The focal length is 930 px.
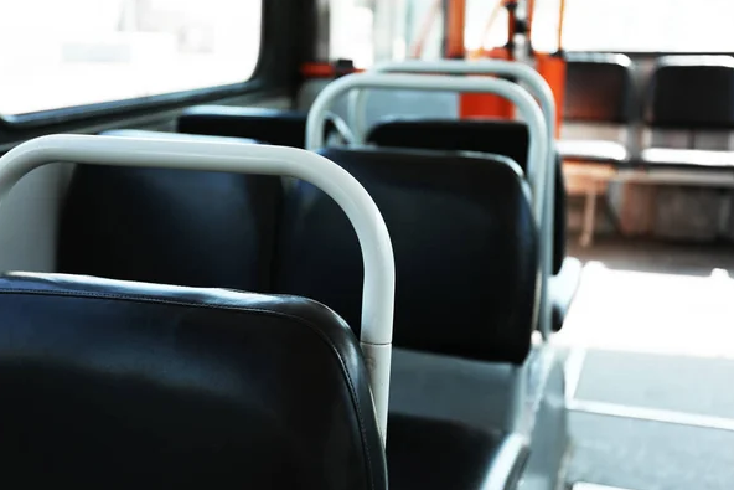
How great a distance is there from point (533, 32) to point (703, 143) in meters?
1.35

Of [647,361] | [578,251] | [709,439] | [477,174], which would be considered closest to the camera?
[477,174]

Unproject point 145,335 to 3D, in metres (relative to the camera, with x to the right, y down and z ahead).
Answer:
(-0.19, 0.08, 0.81)

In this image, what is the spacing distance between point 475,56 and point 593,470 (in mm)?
2085

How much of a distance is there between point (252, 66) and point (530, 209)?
210 centimetres

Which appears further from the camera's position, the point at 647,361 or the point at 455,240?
the point at 647,361

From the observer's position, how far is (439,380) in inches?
82.0

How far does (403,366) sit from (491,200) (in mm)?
507

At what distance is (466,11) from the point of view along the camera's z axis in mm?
3875

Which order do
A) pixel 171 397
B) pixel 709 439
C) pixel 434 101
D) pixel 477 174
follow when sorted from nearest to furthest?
pixel 171 397 → pixel 477 174 → pixel 709 439 → pixel 434 101

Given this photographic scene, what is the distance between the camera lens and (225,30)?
3.28 m

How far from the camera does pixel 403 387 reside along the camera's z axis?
6.69 ft

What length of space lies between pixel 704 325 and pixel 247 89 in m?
1.94

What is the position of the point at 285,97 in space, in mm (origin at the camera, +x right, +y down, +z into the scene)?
(-323, -587, 3698)

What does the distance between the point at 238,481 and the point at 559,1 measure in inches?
143

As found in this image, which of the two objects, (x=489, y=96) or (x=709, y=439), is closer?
(x=709, y=439)

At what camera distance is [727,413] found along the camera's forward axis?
2.73 metres

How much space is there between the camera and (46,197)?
75.2 inches

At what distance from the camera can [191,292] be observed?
0.86 meters

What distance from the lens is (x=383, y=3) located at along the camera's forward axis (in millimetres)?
3919

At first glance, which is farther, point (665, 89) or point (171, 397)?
point (665, 89)

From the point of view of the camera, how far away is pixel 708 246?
486cm

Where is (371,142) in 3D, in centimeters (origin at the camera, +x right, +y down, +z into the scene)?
(1, -28, 250)
